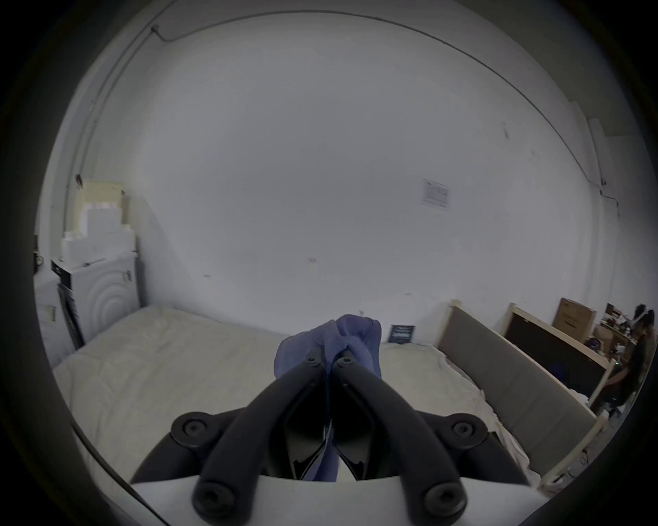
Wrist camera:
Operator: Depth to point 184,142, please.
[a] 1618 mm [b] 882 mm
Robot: b
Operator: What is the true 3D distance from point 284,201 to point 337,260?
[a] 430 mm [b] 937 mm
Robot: a
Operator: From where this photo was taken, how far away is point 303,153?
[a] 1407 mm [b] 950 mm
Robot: b
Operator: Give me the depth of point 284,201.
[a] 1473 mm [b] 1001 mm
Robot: b
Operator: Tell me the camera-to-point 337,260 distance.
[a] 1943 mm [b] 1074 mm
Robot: b
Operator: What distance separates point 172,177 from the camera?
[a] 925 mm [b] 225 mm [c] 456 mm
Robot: a
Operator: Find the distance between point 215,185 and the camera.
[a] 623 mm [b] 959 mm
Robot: b
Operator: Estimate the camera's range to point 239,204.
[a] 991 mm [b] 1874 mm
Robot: a
